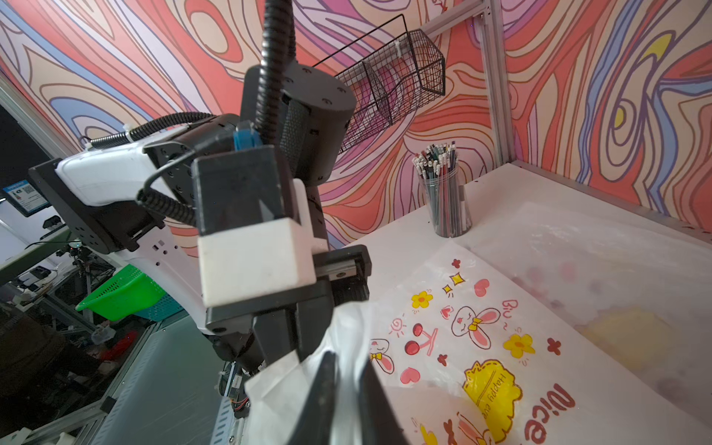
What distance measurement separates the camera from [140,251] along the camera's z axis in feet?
1.159

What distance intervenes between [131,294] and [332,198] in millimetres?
625

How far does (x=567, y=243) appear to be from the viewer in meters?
0.420

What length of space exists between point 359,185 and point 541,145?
1.516ft

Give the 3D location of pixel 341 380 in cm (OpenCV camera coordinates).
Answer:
(-0.1, 4.5, 7.6)

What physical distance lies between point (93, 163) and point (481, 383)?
0.533m

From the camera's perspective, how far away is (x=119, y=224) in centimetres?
33.5

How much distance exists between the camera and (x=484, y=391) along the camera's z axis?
1.070 ft

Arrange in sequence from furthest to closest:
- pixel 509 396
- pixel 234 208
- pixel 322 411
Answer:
pixel 509 396 > pixel 234 208 > pixel 322 411

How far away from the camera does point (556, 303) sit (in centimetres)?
37.0

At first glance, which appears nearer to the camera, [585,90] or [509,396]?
[509,396]

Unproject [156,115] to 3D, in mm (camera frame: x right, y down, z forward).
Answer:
(-448, -238, 595)

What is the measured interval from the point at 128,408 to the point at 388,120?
0.937 m

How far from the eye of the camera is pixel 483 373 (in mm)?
340

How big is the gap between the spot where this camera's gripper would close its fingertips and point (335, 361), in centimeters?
1.5

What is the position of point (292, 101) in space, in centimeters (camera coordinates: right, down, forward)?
(-3.2, -7.1, 15.7)

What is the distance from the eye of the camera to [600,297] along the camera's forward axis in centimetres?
35.1

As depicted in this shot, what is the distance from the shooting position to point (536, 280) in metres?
0.407

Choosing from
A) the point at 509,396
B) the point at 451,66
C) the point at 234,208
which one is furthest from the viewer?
the point at 451,66

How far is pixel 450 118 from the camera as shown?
679mm

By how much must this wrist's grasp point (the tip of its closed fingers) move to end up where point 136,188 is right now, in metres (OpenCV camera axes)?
(-0.230, -0.086, 0.179)

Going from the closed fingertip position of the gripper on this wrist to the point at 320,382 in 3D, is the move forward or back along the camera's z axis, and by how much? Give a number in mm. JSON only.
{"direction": "back", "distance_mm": 20}

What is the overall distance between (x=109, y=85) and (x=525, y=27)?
3.001 ft

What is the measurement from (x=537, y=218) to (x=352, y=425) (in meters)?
0.573

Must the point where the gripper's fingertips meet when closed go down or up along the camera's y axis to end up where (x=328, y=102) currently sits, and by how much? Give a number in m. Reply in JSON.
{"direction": "up", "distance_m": 0.124}

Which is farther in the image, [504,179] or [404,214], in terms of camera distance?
[404,214]

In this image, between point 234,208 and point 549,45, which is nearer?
point 234,208
